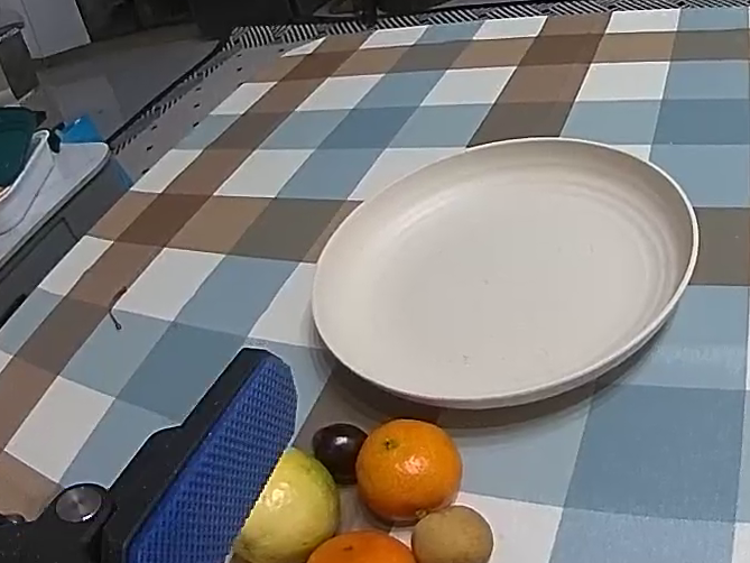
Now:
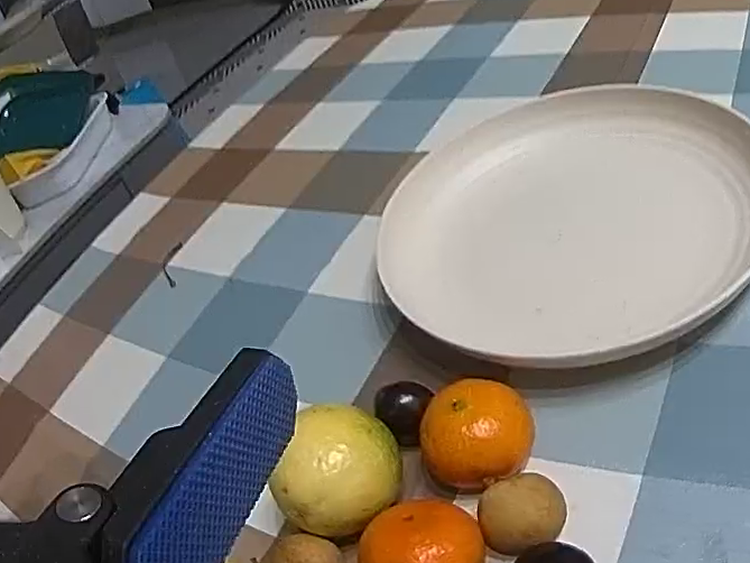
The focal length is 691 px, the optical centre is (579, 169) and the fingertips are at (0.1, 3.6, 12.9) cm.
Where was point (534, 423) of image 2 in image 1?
[461, 460]
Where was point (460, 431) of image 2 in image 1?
[393, 467]
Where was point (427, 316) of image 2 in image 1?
[361, 361]
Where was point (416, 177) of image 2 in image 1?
[350, 225]
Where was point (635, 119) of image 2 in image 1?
[557, 171]
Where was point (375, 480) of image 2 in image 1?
[314, 515]
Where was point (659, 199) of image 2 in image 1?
[579, 247]
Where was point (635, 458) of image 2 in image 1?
[556, 491]
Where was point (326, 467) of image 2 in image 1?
[271, 503]
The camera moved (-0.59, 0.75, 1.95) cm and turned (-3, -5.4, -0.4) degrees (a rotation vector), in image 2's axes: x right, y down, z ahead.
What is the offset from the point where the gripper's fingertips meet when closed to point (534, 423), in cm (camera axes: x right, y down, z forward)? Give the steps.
Same point in image 1: (461, 460)
Lens distortion: too large to triangulate
Depth by eye ~ 23.5 cm
Right of the camera ~ -1.6 cm
Down from the camera ~ 9.1 cm
From the fingertips = (right, down, depth) - fingertips = (-1.6, 9.1, 23.5) - (0.1, 3.6, 12.9) = (-1.7, 5.5, 10.6) cm
If I closed now, would that point be between the fingertips? no
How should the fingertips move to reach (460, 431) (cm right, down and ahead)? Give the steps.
Same point in image 1: (393, 467)
Lens distortion: too large to triangulate
Depth by eye ~ 22.1 cm
Right of the camera ~ -4.1 cm
Down from the camera ~ 8.9 cm
From the fingertips = (right, down, depth) - fingertips = (-4.1, 8.9, 22.1) - (0.1, 3.6, 12.9) = (-4.2, 5.3, 9.2) cm
If I closed now, would that point be between the fingertips? no
